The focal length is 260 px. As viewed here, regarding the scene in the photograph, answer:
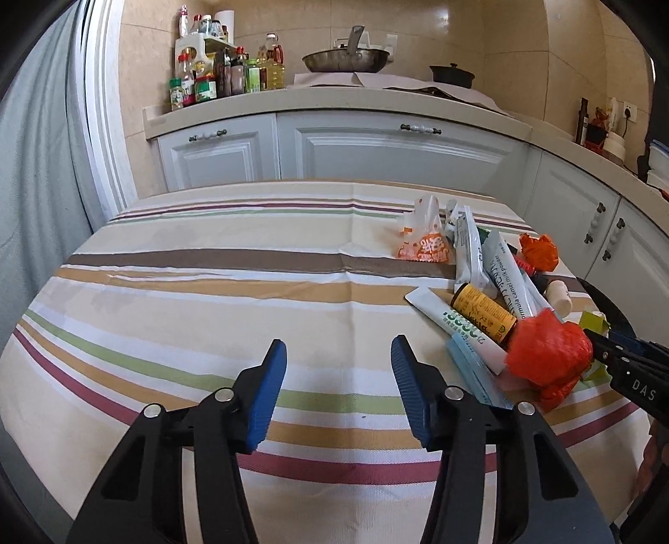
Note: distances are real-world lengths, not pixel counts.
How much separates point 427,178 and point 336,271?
622 millimetres

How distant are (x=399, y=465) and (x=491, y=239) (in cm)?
21.1

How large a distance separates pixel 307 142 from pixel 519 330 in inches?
26.72

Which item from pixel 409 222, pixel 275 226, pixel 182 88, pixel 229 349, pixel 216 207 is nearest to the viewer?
pixel 229 349

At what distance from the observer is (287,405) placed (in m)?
0.130

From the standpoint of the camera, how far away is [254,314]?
0.183 meters

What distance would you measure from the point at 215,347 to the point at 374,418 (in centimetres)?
11.2

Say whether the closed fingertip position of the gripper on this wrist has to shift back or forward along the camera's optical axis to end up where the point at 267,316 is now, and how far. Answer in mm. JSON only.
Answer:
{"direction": "forward", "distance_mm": 51}

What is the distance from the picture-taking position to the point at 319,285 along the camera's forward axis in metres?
0.209

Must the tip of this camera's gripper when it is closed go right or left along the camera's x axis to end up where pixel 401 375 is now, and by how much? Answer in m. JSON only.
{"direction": "right", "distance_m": 0.027}

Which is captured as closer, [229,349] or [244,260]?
[229,349]

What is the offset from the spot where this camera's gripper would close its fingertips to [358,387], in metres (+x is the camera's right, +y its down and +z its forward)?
(0.012, 0.027, 0.009)

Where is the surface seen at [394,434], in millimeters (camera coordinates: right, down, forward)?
(30, 82, 117)

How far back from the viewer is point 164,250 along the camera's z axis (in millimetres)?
252

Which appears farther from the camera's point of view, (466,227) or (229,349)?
(466,227)

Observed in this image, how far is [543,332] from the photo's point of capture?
0.102 m

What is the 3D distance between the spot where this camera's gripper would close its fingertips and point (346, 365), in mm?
27

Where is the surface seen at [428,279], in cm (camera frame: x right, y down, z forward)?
(8.0, -0.1, 21.6)

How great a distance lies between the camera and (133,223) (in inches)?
12.63

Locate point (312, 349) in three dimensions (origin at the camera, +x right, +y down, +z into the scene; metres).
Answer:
(-0.016, 0.044, 0.160)

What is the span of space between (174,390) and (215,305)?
0.078 meters

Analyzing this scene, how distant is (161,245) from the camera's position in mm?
260

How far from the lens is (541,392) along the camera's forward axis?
4.46 inches

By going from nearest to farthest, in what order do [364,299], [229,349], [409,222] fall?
[229,349]
[364,299]
[409,222]

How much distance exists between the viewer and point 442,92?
0.547 m

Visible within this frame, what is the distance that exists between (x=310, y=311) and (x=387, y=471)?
0.121 metres

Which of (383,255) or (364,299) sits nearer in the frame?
(364,299)
